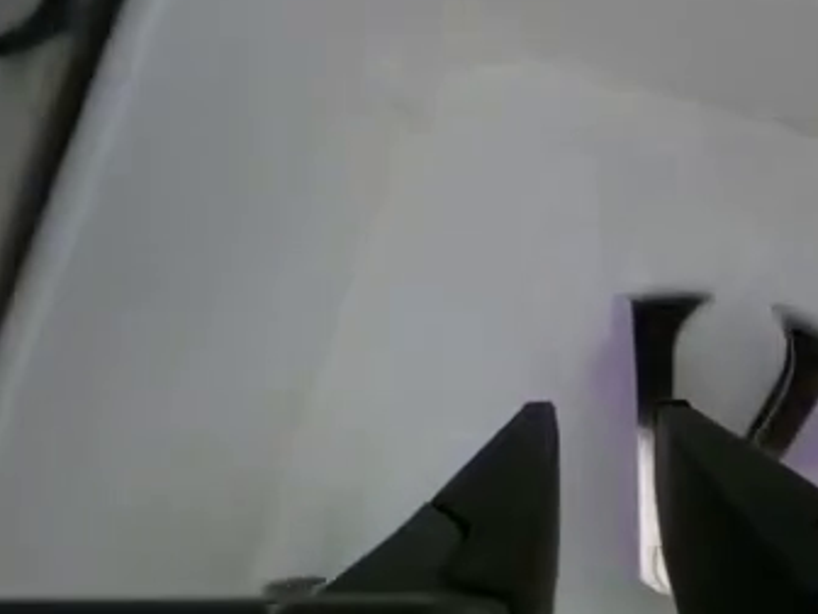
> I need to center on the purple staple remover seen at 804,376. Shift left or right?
Right.
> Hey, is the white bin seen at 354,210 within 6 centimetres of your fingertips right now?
No.
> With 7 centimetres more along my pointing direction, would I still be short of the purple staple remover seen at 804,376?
No.
